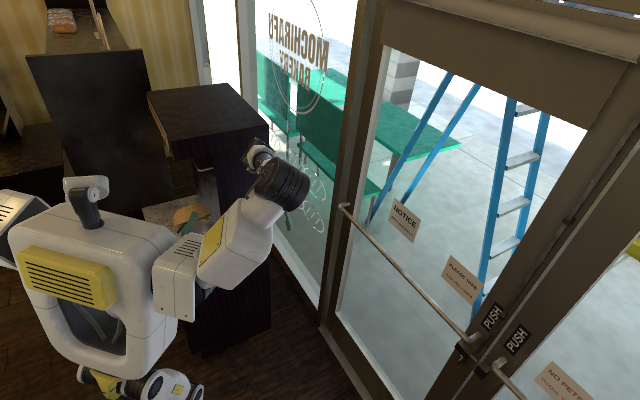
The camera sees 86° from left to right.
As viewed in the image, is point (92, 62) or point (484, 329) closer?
point (484, 329)

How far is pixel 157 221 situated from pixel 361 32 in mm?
1426

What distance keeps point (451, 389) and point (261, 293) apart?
1.164 m

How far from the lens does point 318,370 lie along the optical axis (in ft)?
7.258

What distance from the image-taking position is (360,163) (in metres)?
1.558

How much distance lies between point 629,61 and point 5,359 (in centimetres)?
315.2

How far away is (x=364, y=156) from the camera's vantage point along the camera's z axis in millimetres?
1528

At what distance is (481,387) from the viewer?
1.264m

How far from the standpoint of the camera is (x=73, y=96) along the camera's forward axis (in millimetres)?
1521

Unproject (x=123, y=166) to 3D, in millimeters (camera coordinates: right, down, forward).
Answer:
(-1028, -175, 1807)

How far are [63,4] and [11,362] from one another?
2.678m

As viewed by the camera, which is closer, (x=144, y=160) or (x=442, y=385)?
(x=442, y=385)

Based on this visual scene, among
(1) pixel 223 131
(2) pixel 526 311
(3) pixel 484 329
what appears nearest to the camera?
(2) pixel 526 311

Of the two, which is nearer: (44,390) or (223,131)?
(223,131)

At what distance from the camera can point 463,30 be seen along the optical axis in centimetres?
95.3

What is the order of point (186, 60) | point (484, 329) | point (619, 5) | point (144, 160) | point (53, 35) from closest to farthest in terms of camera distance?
point (619, 5) < point (484, 329) < point (144, 160) < point (53, 35) < point (186, 60)

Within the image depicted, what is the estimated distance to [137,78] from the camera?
161.0cm

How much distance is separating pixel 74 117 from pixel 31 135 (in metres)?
2.025

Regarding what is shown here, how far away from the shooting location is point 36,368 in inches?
82.08

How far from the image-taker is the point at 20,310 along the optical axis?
2372 millimetres

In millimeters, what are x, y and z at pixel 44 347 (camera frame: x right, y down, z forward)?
(-1745, 934, 2187)

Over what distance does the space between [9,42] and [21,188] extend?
1.217m

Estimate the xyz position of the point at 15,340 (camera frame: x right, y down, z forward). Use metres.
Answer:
(-1.946, 0.898, 2.207)
